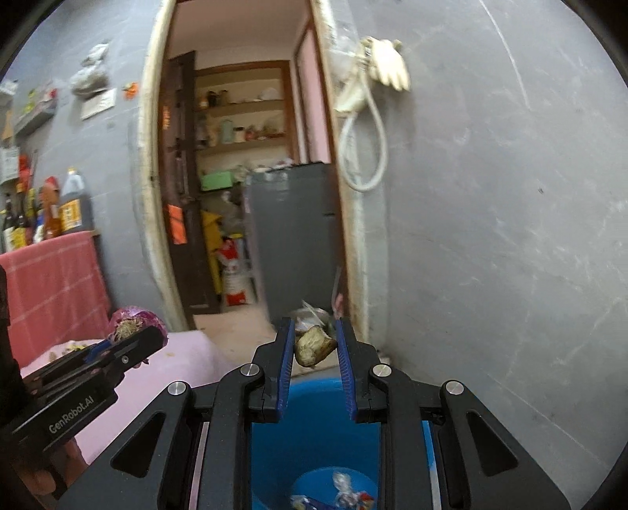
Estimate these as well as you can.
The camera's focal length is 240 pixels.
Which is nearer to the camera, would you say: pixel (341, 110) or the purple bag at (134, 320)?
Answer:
the purple bag at (134, 320)
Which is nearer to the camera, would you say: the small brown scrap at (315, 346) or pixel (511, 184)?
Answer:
the small brown scrap at (315, 346)
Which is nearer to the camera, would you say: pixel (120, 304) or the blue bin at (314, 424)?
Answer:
the blue bin at (314, 424)
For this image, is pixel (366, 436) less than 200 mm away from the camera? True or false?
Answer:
false
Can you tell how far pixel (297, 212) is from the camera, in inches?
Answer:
46.8 in
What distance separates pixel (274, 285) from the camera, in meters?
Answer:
1.232 m
